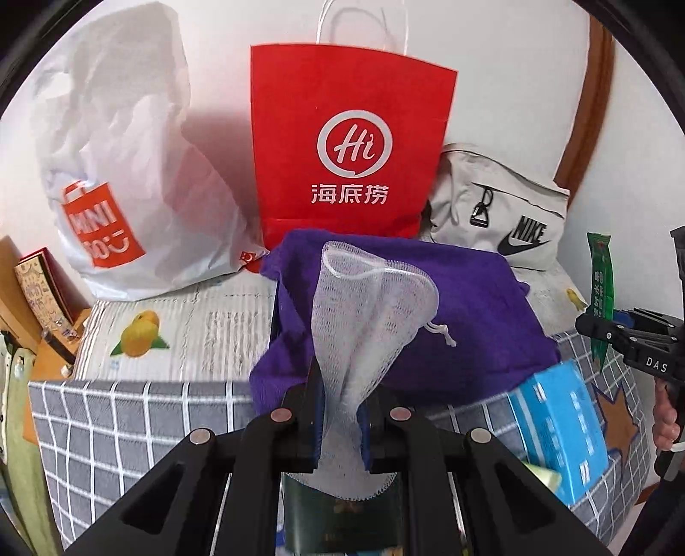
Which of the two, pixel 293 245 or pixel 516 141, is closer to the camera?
pixel 293 245

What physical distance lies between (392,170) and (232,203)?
0.199 m

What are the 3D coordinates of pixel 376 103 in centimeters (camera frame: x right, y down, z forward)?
(4.0, -20.5, 22.1)

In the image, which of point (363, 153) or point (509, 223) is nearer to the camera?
point (363, 153)

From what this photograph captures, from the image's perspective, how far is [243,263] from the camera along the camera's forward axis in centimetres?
32.6

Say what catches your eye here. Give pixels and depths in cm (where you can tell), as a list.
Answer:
- blue tissue pack (561,428)
- red paper bag (347,150): 26.1 cm
- purple cloth (467,325): 29.9 cm
- grey checked blanket (129,428)
- white Miniso plastic bag (124,171)
- white mesh drawstring pouch (368,317)

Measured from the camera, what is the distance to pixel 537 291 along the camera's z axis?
37.2 cm

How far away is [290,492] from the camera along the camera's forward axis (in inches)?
5.08

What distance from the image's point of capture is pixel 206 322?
0.891 ft

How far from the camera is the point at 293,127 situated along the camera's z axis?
9.16 inches

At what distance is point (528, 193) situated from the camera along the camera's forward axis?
1.085 feet

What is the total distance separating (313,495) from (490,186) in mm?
426

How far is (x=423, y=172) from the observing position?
294 mm

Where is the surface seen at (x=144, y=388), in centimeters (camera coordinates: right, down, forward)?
(-18.3, 8.6, 18.8)

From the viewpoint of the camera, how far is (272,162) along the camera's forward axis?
0.261 meters

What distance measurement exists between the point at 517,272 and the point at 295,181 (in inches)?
15.85

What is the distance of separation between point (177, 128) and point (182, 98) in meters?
0.031

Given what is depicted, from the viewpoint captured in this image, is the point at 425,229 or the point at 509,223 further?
the point at 425,229
